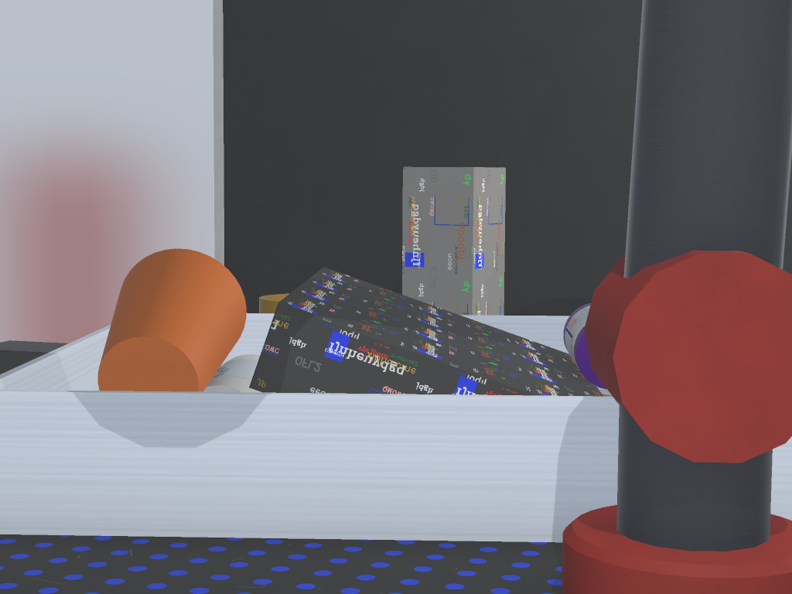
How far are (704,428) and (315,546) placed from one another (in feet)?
0.764

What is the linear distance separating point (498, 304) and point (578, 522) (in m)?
0.658

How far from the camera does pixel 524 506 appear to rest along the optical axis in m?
0.688

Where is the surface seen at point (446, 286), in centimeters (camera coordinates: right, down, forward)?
(4.5, -0.9, 119.9)

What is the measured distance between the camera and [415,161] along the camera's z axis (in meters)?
1.418

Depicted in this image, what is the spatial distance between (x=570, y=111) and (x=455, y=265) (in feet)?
0.868

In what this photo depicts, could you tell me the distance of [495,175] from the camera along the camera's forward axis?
1.224 m

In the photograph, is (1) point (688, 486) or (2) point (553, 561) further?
(2) point (553, 561)

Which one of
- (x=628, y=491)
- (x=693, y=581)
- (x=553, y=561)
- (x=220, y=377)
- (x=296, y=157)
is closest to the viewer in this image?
(x=693, y=581)

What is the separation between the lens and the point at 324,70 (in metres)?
1.441

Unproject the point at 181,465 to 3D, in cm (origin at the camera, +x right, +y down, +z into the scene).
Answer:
(-11.0, 8.7, 69.2)

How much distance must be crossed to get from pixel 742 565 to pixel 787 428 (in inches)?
2.24

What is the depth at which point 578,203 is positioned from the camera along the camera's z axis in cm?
137.0

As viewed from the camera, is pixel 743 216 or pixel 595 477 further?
pixel 595 477

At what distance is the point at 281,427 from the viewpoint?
689 millimetres

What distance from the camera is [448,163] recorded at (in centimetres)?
140.8

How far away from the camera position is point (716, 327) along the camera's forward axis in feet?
1.727
